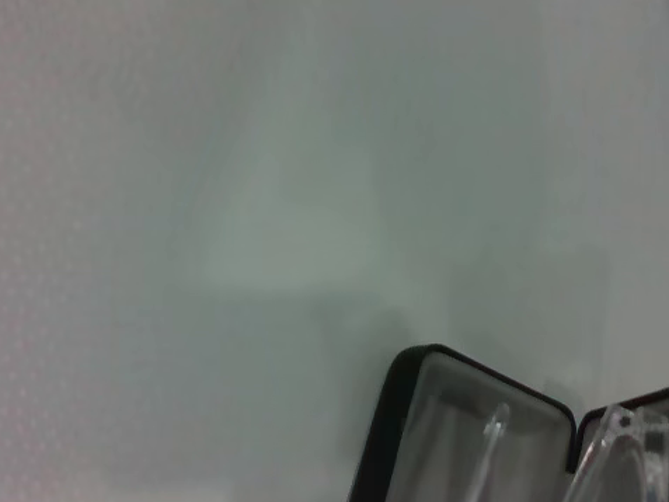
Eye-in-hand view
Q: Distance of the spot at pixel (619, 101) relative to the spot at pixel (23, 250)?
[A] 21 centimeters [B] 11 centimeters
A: [A]
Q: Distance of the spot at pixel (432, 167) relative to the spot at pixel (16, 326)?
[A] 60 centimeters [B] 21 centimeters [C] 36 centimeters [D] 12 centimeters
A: [D]
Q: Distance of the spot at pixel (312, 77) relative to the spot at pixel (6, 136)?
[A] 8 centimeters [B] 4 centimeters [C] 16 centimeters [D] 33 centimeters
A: [A]
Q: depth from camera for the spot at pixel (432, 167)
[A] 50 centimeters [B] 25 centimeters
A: [B]
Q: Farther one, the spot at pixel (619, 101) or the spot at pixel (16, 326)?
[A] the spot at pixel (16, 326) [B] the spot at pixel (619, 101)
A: [B]
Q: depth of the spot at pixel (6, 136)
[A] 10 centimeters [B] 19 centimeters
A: [B]
